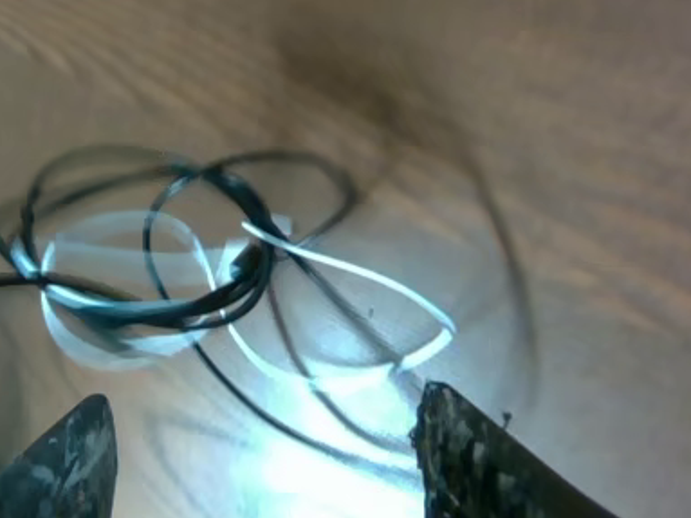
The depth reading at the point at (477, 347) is 0.350 m.
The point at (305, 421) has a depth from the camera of 0.389 m.
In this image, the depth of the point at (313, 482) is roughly 0.388 m.
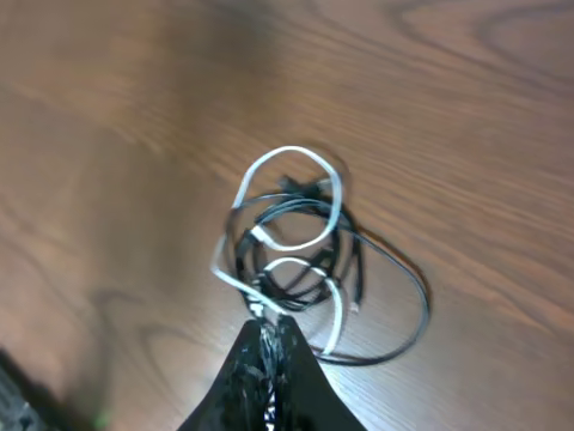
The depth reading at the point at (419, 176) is 0.395 m.
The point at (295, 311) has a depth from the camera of 0.418 m.
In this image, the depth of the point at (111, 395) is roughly 0.492 m.
